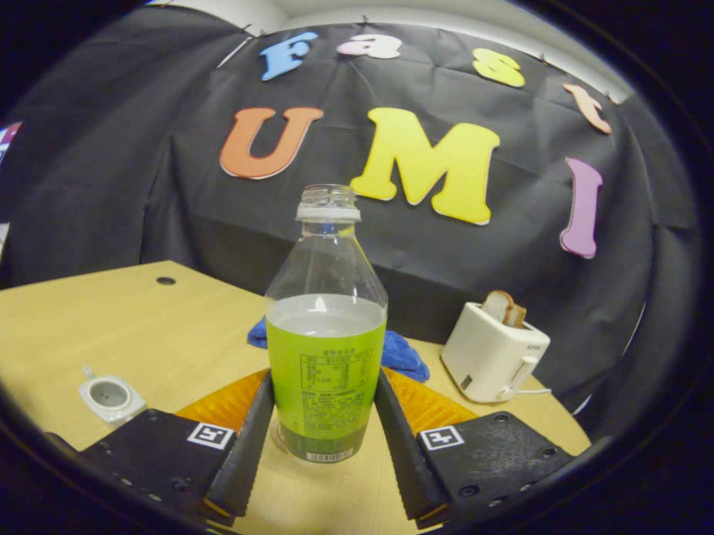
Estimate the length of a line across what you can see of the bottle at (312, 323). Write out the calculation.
True size ≈ 5.4 cm
Endpoints: (266, 323), (385, 323)
Size in pixels = 385 − 266 = 119 px
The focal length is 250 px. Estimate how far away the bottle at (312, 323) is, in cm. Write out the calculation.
Depth = focal length × true size ÷ size in pixels = 250 × 5.4 ÷ 119 = 11.3 cm
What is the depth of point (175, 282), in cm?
59.8
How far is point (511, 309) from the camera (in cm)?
37.0
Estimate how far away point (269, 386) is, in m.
0.118
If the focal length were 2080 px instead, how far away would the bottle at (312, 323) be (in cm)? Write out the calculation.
Depth = focal length × true size ÷ size in pixels = 2080 × 5.4 ÷ 119 = 94.4 cm
